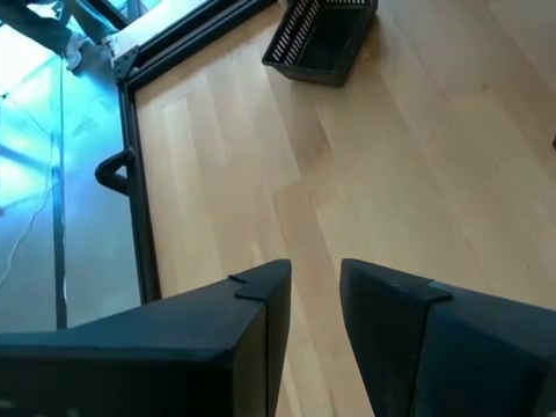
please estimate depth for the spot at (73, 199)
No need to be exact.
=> 2.2m
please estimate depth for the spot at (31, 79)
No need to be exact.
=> 2.9m
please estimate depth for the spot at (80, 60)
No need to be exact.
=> 2.7m
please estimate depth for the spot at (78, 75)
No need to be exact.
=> 2.7m
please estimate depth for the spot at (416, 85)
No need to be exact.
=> 0.5m
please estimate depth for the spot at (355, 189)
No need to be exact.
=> 0.5m
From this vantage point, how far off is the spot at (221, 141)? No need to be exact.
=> 0.6m
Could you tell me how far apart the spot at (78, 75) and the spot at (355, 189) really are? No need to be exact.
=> 2.8m
